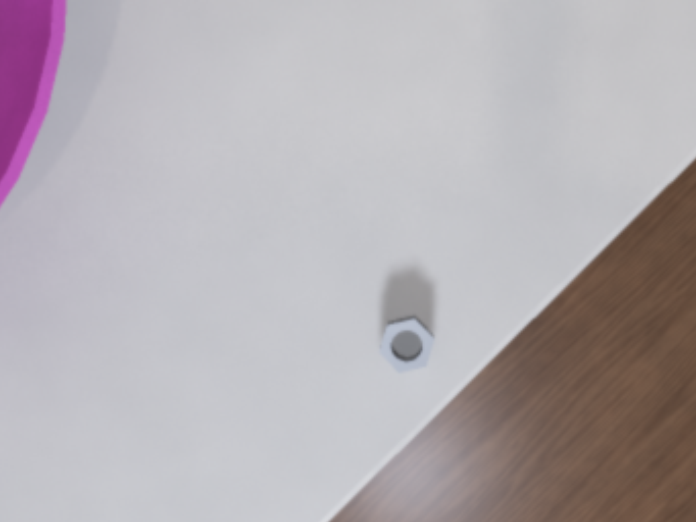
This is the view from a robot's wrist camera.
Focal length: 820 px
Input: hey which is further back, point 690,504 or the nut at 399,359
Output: point 690,504
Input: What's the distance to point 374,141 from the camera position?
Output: 21.6 cm
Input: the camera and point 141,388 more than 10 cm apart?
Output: yes
